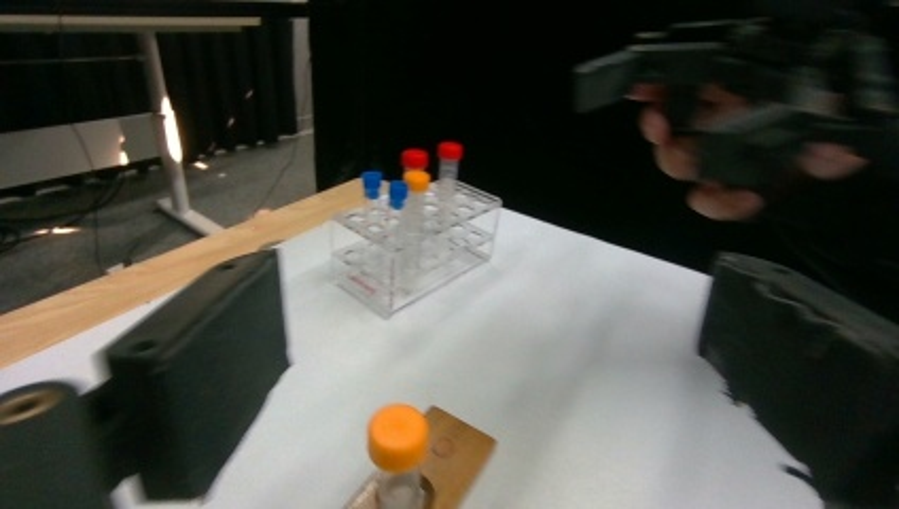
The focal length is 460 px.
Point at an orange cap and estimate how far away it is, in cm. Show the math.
Position in the image: (397, 425)
Edges: (398, 404), (398, 471)
Size in pixels = 471 - 404 = 67 px
Actual size ≈ 2.2 cm
Depth = focal length * actual size / size in pixels = 460 * 2.2 / 67 = 15.1 cm
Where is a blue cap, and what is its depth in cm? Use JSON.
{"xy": [397, 185], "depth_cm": 36.9}
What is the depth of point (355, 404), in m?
0.321
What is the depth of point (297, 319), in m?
0.392
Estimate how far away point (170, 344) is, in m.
0.065
